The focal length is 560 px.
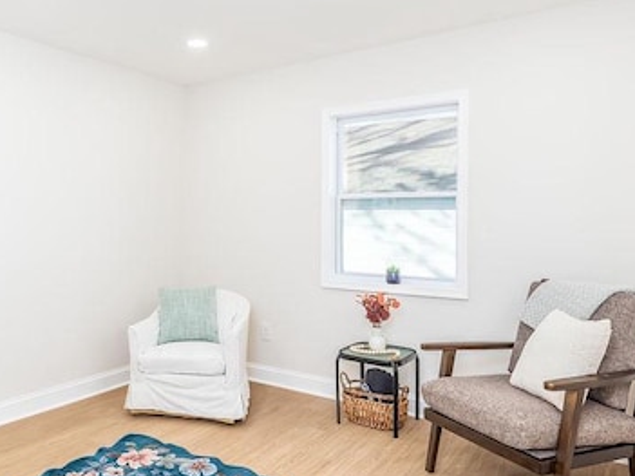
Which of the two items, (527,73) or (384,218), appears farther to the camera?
(384,218)

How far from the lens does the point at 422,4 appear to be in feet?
10.6

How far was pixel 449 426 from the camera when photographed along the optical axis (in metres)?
2.86

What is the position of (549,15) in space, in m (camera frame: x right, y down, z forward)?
(1.29, -1.28, 3.44)

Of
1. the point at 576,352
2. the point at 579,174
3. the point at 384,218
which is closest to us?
the point at 576,352

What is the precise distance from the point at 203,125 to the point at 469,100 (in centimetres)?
217

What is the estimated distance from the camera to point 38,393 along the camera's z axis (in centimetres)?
353

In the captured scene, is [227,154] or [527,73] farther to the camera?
[227,154]

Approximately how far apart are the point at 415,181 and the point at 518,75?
0.91 m

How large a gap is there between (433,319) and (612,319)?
1.12 m

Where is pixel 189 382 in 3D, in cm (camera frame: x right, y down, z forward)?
(-84, 93, 352)

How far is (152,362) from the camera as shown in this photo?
352 centimetres

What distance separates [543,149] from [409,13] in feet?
3.62

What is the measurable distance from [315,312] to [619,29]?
8.27 feet

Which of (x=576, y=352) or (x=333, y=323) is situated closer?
(x=576, y=352)

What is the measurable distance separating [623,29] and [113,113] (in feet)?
10.7

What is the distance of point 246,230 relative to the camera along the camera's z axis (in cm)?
450

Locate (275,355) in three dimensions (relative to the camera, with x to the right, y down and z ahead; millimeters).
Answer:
(-351, 923, 4430)

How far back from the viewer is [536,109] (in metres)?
3.49

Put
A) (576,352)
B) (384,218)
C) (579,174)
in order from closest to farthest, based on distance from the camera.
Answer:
(576,352), (579,174), (384,218)

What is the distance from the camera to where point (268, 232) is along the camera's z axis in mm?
4419

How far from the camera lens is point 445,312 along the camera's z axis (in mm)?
3792

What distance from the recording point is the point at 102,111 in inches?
156
